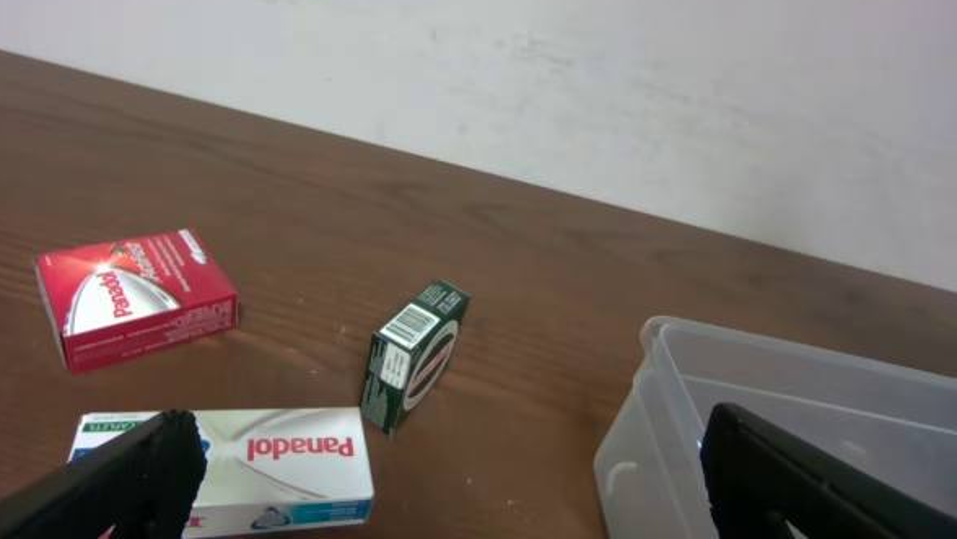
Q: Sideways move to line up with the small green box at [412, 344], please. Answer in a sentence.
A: The left-right offset of the small green box at [412, 344] with respect to the end effector is 1.3 centimetres to the left.
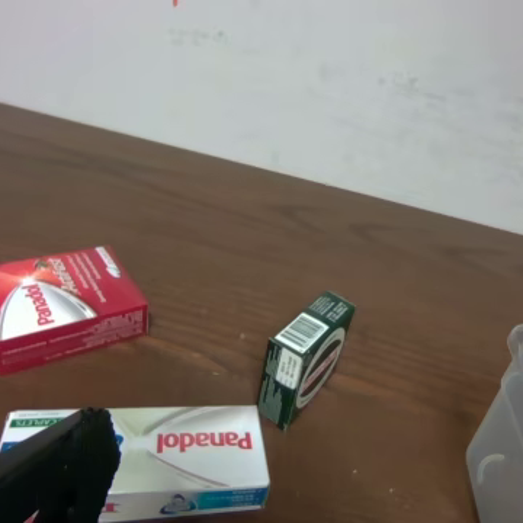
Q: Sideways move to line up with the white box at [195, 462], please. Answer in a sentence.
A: The left-right offset of the white box at [195, 462] with respect to the end effector is 6.4 centimetres to the left.
